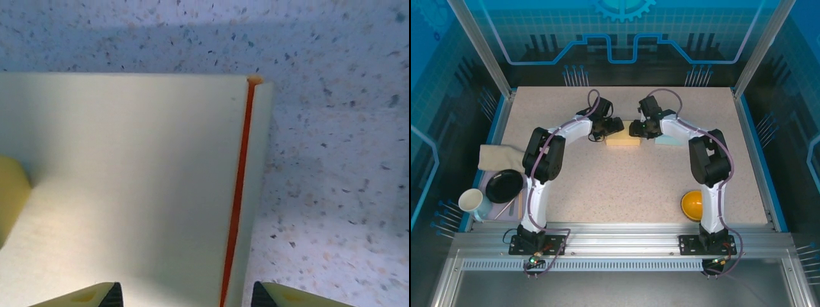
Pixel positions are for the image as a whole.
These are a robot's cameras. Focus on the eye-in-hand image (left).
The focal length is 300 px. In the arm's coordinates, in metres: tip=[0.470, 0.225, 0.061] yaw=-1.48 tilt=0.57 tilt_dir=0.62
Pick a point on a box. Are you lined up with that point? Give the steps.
Box: pixel (129, 168)
Spot straight below the gripper: (195, 288)
Error right in the picture ≈ -0.023 m
Error up in the picture ≈ 0.041 m
Picture right, in the arm's axes = (cos(yaw), sin(yaw)) = (cos(-1.48), sin(-1.48)) = (0.091, -0.996)
Picture up, in the arm's axes = (-sin(yaw), cos(yaw)) = (0.996, 0.091)
Move = error right × picture right + error up × picture up = -0.023 × (0.091, -0.996) + 0.041 × (0.996, 0.091) = (0.039, 0.027) m
New position = tip + move = (0.470, 0.225) + (0.039, 0.027) = (0.509, 0.252) m
Length of the move = √(0.039² + 0.027²) = 0.047 m
Lined up (within 0.02 m)? 0.047 ≥ 0.02, so no
